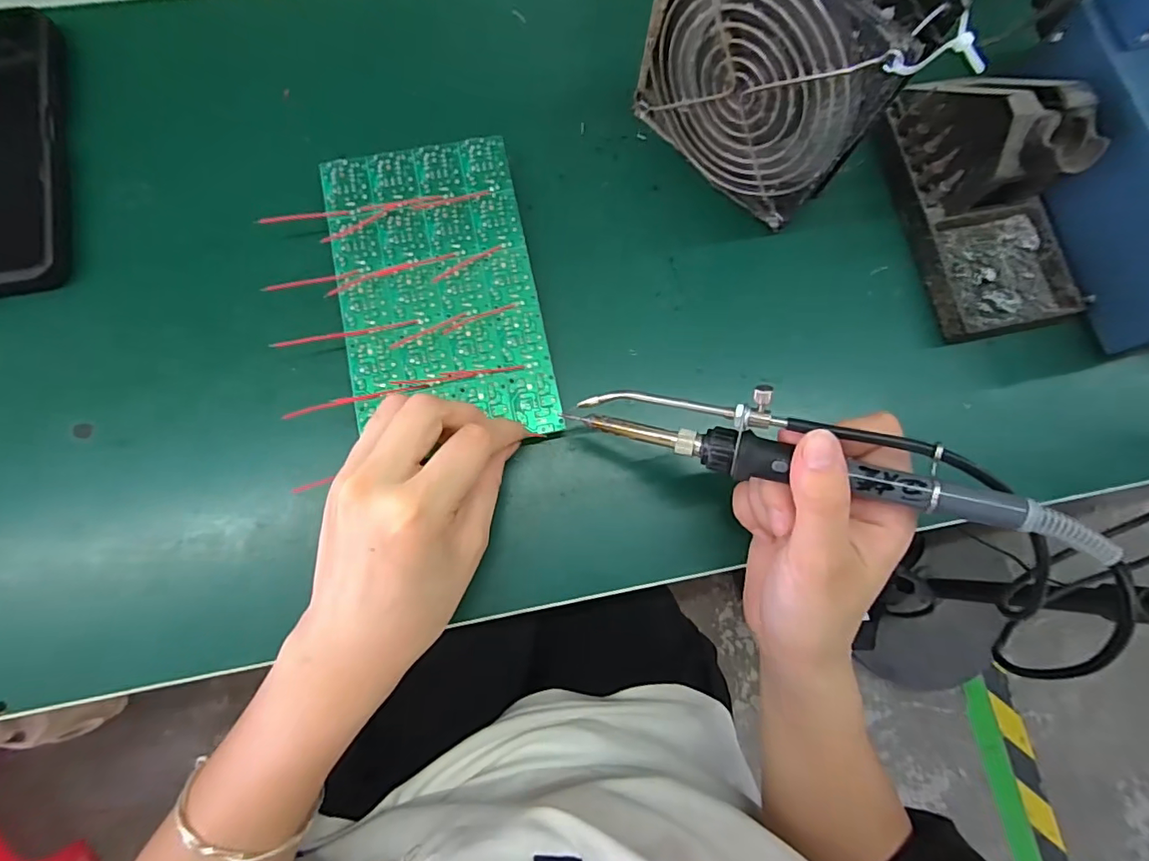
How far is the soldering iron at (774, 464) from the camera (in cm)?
21.2
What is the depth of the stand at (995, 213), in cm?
28.8
